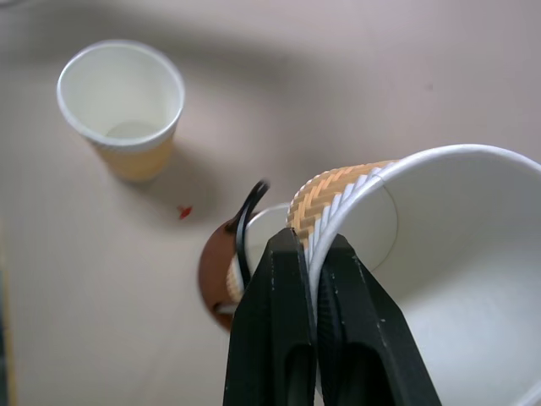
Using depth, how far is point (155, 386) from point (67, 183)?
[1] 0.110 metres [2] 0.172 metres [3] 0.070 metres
2
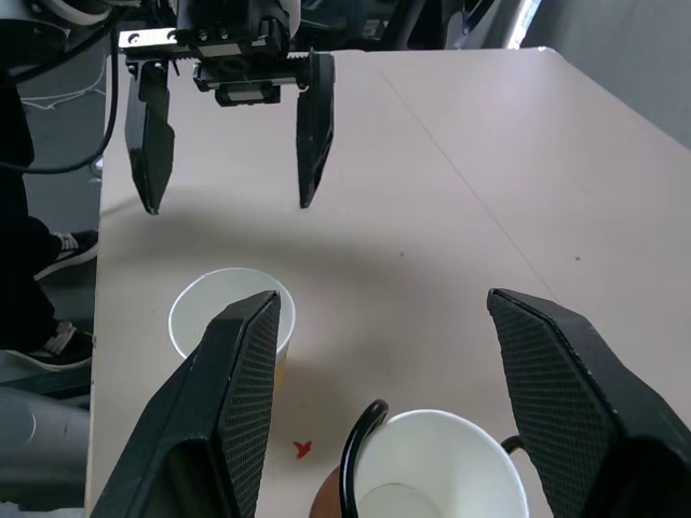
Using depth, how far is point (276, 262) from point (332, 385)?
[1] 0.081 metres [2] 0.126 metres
2
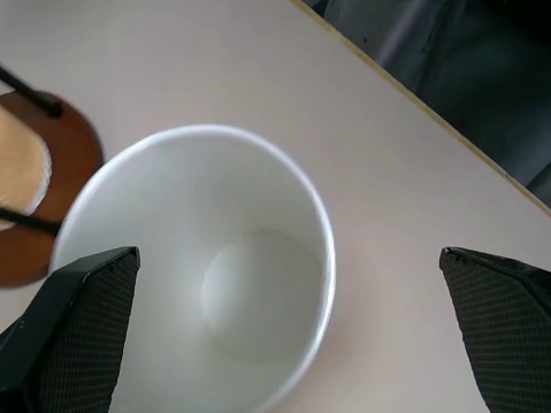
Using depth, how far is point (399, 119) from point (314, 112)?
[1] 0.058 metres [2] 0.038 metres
2
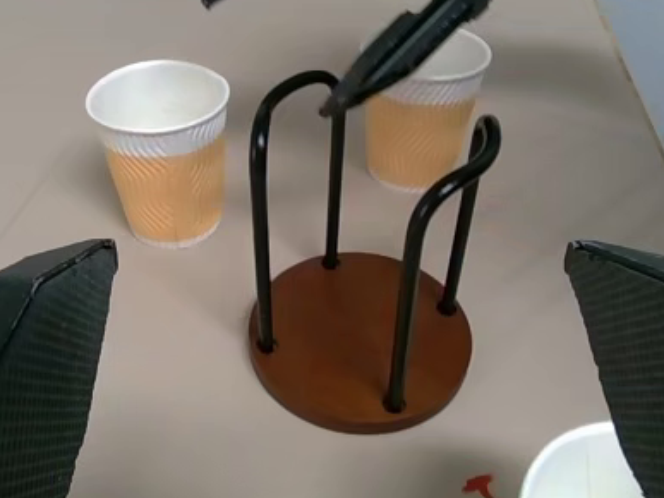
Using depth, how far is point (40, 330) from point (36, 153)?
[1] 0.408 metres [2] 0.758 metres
1
